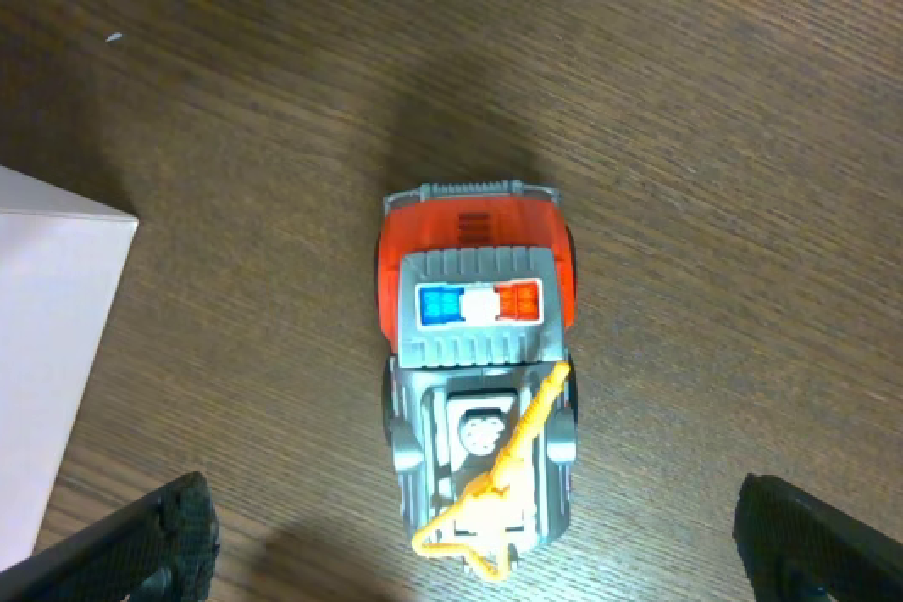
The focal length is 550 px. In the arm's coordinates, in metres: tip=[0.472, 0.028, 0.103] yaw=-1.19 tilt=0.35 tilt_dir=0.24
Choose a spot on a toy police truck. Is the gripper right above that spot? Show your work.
Toy police truck: at (481, 407)
Where the gripper would land: (470, 436)
Error right in the image ~ 0.003 m
Error up in the image ~ 0.007 m
Image right, in the arm's axes = (cos(yaw), sin(yaw)) = (cos(-1.19), sin(-1.19)) = (0.372, -0.928)
Image up, in the arm's axes = (-sin(yaw), cos(yaw)) = (0.928, 0.372)
Move = error right * image right + error up * image up = 0.003 * (0.372, -0.928) + 0.007 * (0.928, 0.372) = (0.008, 0.000) m
Target = tip + move = (0.472, 0.028) + (0.008, 0.000) = (0.480, 0.028) m
Distance to move = sqrt(0.008**2 + 0.000**2) = 0.008 m
Lined up (within 0.02 m)? 0.008 < 0.02, so yes
